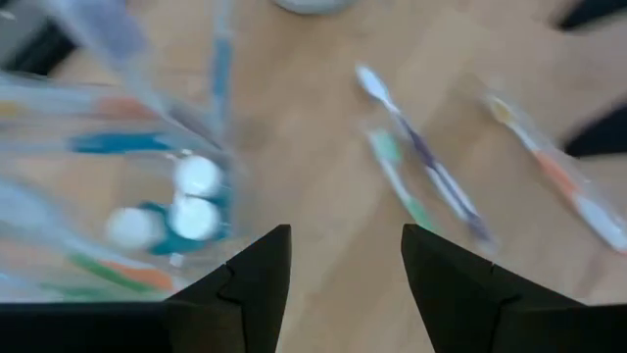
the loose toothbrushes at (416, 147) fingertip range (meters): 0.189
